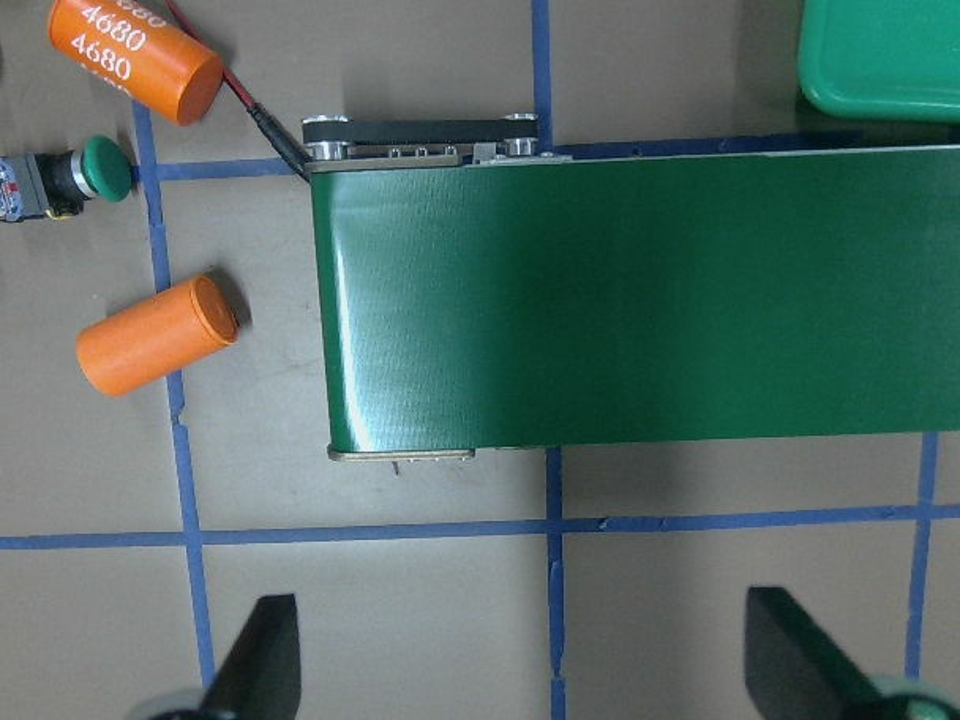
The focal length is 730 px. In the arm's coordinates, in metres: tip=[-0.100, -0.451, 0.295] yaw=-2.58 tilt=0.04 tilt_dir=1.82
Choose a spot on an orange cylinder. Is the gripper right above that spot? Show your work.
Orange cylinder: at (127, 45)
Spot straight below the gripper: (490, 386)
Error right in the picture ≈ -0.191 m
Error up in the picture ≈ 0.185 m
Picture right, in the arm's axes = (cos(yaw), sin(yaw)) = (cos(-2.58), sin(-2.58)) = (-0.846, -0.533)
Picture up, in the arm's axes = (-sin(yaw), cos(yaw)) = (0.533, -0.846)
Move = error right × picture right + error up × picture up = -0.191 × (-0.846, -0.533) + 0.185 × (0.533, -0.846) = (0.260, -0.055) m
Target = tip + move = (-0.100, -0.451) + (0.260, -0.055) = (0.160, -0.506) m
Distance to move = √(0.260² + (-0.055)²) = 0.266 m
Lined up (within 0.02 m)? 0.266 ≥ 0.02, so no
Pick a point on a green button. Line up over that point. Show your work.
Green button: at (105, 163)
Spot straight below the gripper: (490, 386)
Error right in the picture ≈ -0.219 m
Error up in the picture ≈ 0.126 m
Picture right, in the arm's axes = (cos(yaw), sin(yaw)) = (cos(-2.58), sin(-2.58)) = (-0.846, -0.533)
Picture up, in the arm's axes = (-sin(yaw), cos(yaw)) = (0.533, -0.846)
Move = error right × picture right + error up × picture up = -0.219 × (-0.846, -0.533) + 0.126 × (0.533, -0.846) = (0.252, 0.010) m
Target = tip + move = (-0.100, -0.451) + (0.252, 0.010) = (0.152, -0.441) m
Distance to move = √(0.252² + 0.010²) = 0.252 m
Already lined up (within 0.02 m)? 0.252 ≥ 0.02, so no
